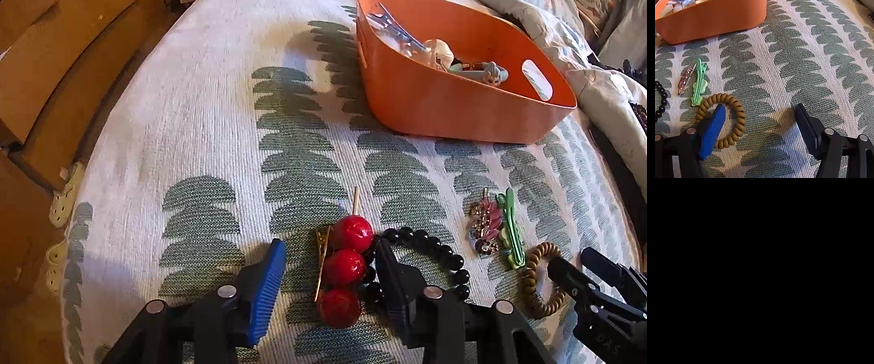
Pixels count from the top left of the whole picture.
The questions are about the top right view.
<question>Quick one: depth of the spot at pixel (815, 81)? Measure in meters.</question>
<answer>about 0.131 m</answer>
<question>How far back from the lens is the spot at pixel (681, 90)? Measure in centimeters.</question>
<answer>about 13.7 cm</answer>
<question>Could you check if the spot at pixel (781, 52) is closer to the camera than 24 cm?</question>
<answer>yes</answer>
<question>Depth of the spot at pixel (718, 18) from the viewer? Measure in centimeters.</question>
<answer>about 13.3 cm</answer>
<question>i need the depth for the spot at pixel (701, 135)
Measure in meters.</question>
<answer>about 0.075 m</answer>
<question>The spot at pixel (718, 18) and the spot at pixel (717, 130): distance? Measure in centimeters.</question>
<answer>about 12.8 cm</answer>
